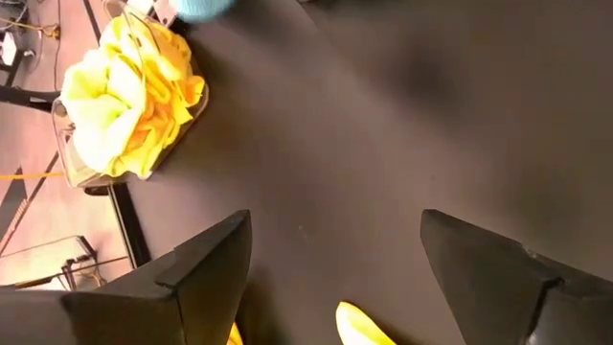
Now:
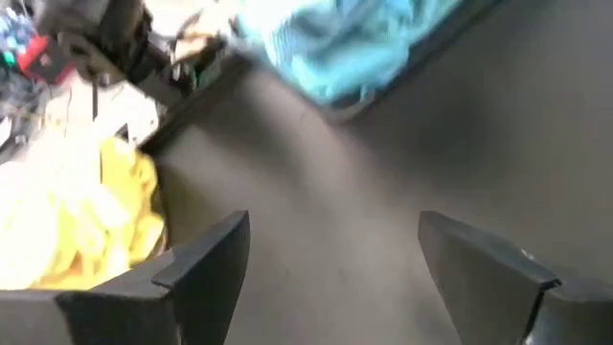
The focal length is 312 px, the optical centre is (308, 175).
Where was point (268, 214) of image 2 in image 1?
[272, 58]
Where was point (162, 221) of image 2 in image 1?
[203, 81]
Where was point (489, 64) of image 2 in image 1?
out of view
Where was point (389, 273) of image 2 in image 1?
[344, 76]
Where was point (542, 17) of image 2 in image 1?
out of view
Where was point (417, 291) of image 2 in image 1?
[359, 83]
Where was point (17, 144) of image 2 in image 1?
[27, 59]
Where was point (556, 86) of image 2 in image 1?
out of view
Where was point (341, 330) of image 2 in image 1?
[320, 113]
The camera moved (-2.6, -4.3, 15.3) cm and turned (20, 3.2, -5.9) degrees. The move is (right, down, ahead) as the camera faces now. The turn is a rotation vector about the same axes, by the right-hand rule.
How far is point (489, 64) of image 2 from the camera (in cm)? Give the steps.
In image 1: out of view, so can't triangulate
Depth by eye ~ 21.0 cm
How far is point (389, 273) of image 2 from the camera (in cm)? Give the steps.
In image 1: (344, 76)
Lens distortion: small
Without the rotation = (344, 76) rotated by (-20, -3.2, 5.9) degrees = (329, 191)
Shift in y = 191 - 273 = -82 px
Pixels from centre = 191 - 175 = 16 px
Depth = (focal length * move down - pixels from centre * move ahead) / shift = (312 * (-4.3) - 16 * 15.3) / (-82) = (-1341.6 - 244.8) / (-82) = -1586.4 / (-82) = 19.3 cm
